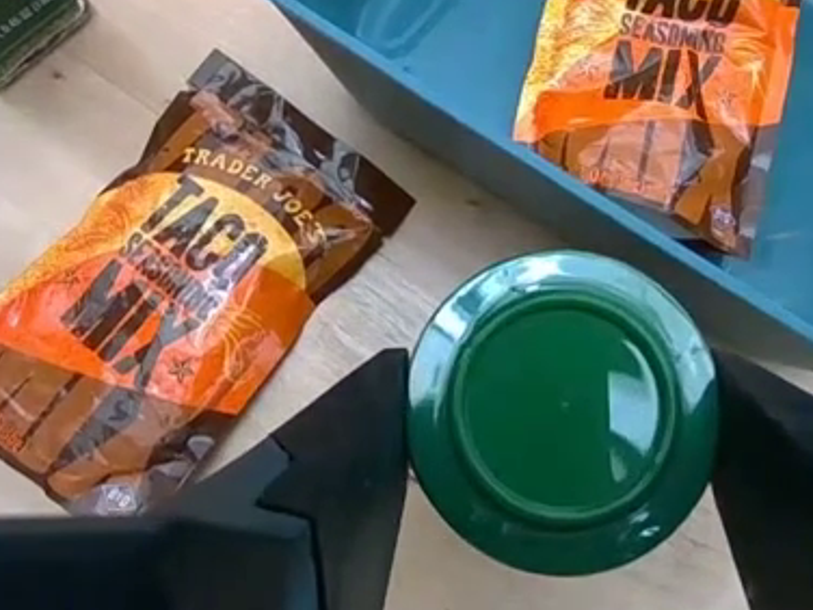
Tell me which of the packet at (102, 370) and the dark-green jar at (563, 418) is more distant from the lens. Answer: The packet sits farther back.
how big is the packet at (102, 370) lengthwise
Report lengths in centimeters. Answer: I'd say 12.2 cm.
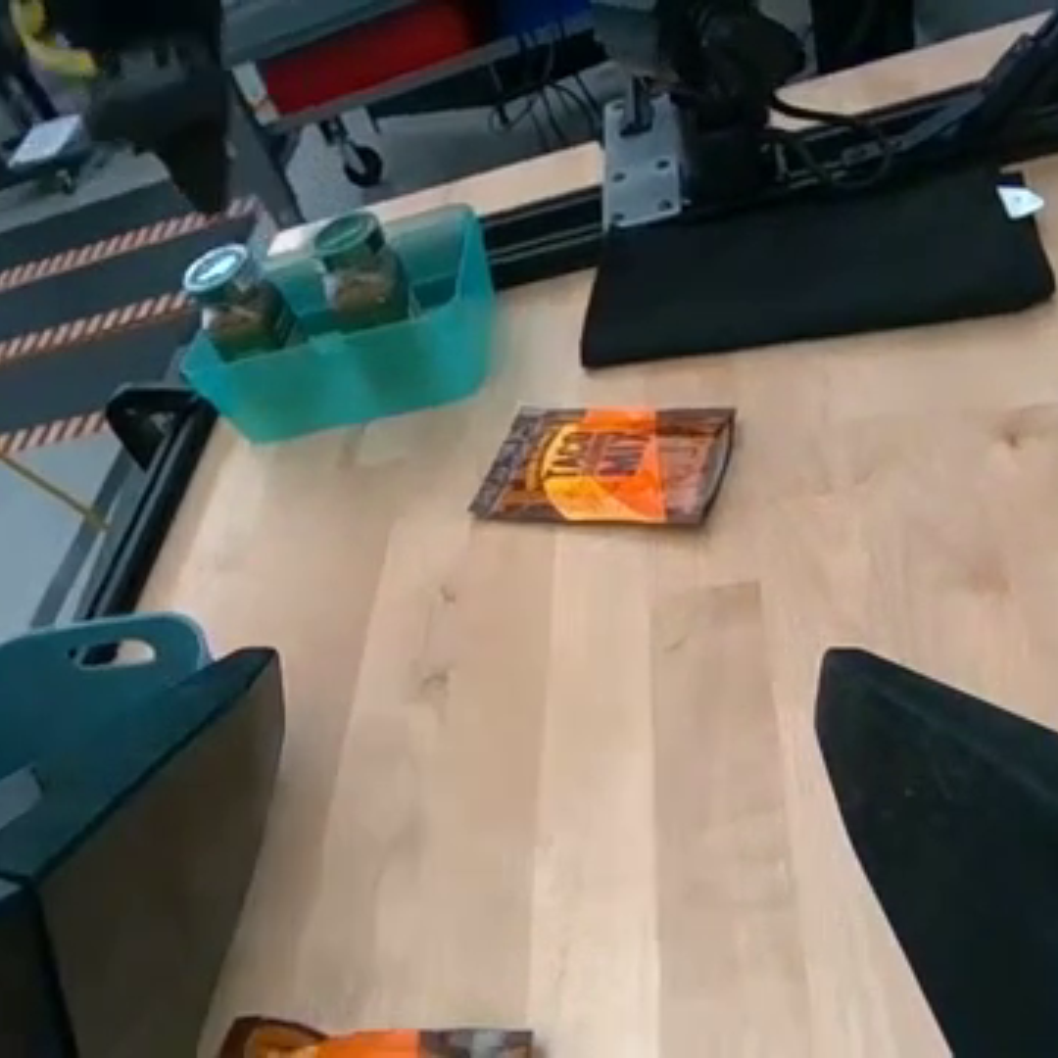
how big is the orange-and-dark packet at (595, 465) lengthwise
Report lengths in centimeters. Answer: I'd say 12.5 cm.
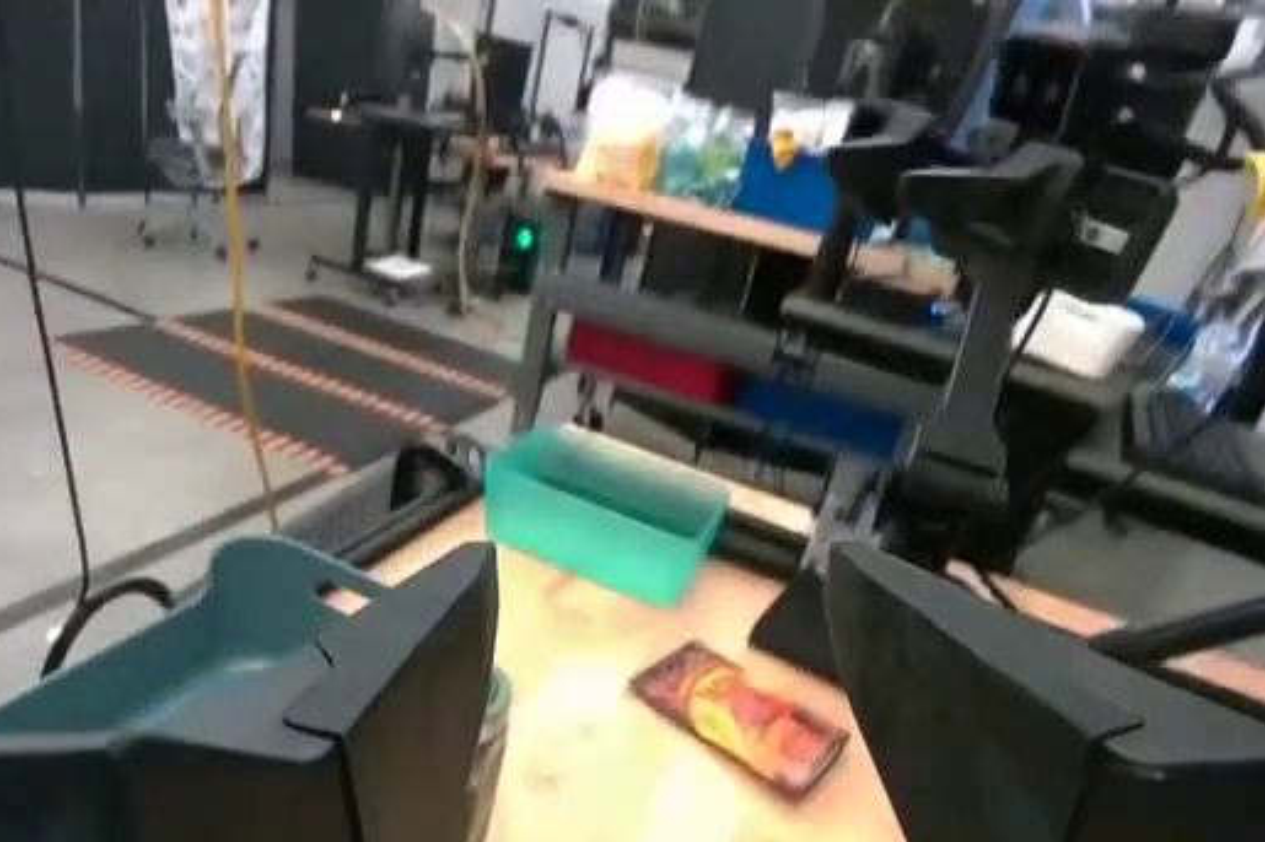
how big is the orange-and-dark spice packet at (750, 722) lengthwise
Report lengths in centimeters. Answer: I'd say 12.4 cm.
